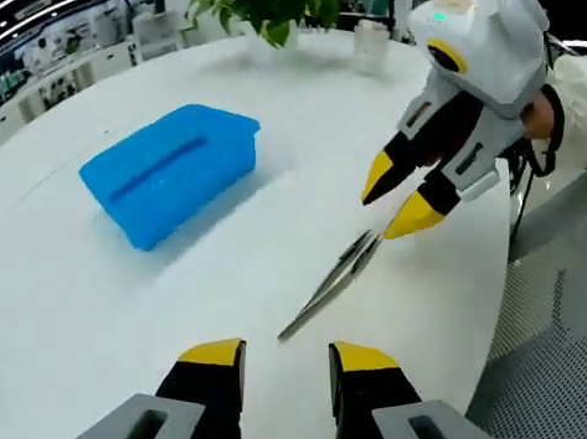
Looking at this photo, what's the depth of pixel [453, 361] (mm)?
145
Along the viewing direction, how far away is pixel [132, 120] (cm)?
38.2
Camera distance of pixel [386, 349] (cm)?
15.6
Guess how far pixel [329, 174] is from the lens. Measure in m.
0.280
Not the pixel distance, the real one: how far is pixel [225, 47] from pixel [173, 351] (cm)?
98.8
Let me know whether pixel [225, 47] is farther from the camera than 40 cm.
yes
